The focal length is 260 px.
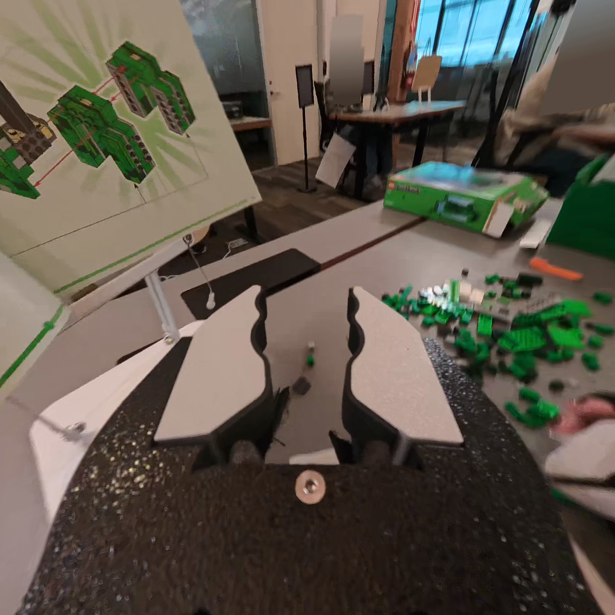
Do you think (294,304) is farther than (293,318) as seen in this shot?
Yes

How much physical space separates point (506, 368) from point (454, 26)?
21.680ft

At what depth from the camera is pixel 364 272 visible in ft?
1.617

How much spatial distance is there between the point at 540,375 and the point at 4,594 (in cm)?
53.5

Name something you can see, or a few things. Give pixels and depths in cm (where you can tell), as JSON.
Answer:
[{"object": "green box", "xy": [459, 196], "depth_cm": 58.2}, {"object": "grey table", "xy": [382, 266], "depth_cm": 50.4}, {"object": "open instruction booklet", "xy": [100, 133], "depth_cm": 18.5}, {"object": "green bin", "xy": [586, 213], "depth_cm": 47.5}, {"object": "white stand", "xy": [100, 415]}]

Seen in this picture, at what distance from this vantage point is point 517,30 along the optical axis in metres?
4.086

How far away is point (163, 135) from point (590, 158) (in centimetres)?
231.5

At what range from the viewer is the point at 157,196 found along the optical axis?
0.703ft

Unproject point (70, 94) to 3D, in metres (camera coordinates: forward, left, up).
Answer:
(0.170, 0.157, 0.141)

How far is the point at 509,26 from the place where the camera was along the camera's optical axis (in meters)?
4.077

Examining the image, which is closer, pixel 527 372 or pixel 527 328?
pixel 527 372

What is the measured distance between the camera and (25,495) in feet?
0.787

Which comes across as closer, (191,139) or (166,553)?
(166,553)

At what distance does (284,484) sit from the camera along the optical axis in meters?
0.050

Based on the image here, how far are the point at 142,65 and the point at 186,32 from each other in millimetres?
52

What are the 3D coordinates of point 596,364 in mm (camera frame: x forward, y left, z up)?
(306, -342, -67)

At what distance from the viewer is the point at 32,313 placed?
0.132m

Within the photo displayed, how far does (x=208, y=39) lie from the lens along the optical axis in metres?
2.859
